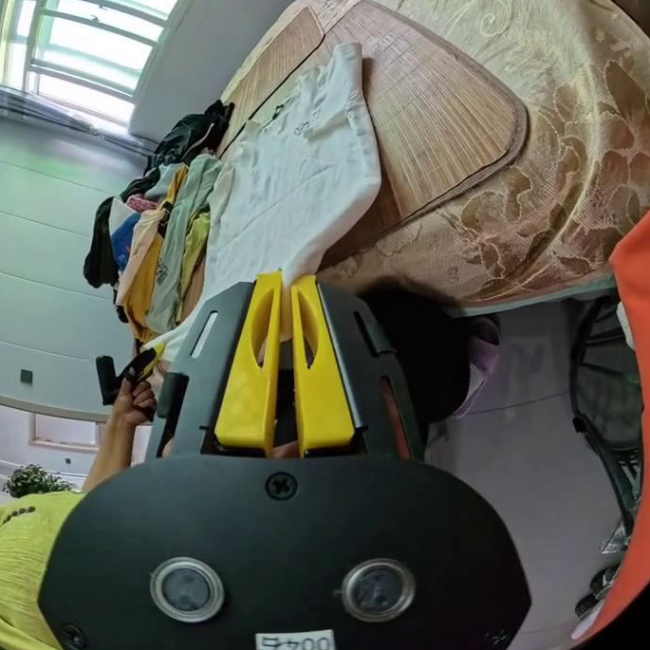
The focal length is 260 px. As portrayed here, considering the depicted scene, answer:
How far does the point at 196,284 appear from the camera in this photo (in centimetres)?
80.1

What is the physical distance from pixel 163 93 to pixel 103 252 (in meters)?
1.90

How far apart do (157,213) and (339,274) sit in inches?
32.87

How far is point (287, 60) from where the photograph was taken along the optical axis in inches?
24.86

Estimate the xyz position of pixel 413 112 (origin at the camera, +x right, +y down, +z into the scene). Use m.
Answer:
(0.138, -0.290, 0.289)

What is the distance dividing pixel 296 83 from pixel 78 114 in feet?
9.27

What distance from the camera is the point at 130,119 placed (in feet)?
5.28

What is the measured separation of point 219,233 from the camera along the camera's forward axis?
70.0 cm

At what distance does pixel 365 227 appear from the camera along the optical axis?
0.34 meters

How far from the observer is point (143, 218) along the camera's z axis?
78.8 cm

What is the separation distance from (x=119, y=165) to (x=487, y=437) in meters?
3.49

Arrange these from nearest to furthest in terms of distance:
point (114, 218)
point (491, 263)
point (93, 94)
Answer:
point (491, 263) < point (114, 218) < point (93, 94)

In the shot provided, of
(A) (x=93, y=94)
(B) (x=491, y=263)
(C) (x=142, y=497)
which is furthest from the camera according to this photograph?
(A) (x=93, y=94)

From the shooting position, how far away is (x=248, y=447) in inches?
2.45

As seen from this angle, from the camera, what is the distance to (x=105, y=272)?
921 millimetres

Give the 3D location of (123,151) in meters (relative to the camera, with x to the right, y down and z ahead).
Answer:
(-2.099, -1.794, 1.847)

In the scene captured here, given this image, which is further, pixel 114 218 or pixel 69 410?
pixel 69 410

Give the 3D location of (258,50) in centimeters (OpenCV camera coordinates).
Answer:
(-30.5, -148.3, 90.6)

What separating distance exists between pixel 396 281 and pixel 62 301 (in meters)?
2.52

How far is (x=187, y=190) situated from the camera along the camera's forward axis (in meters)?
0.81

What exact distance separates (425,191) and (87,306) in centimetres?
252.6

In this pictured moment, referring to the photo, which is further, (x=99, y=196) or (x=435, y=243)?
(x=99, y=196)

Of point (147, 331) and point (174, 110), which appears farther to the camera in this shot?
point (174, 110)
